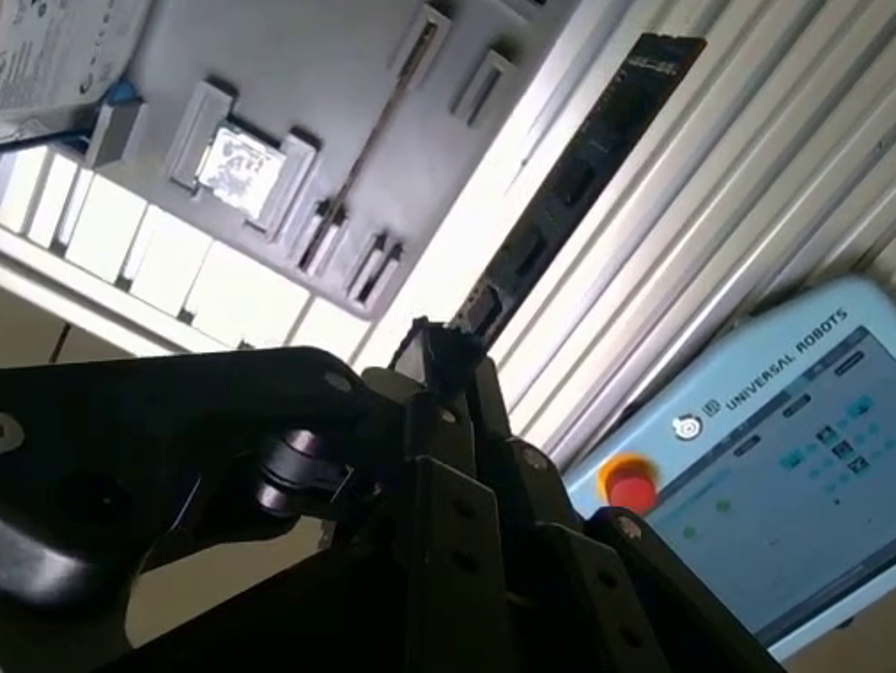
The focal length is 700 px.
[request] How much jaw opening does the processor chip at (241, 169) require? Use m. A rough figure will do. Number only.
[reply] 0.04
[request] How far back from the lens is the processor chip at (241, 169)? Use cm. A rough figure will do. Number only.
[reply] 36
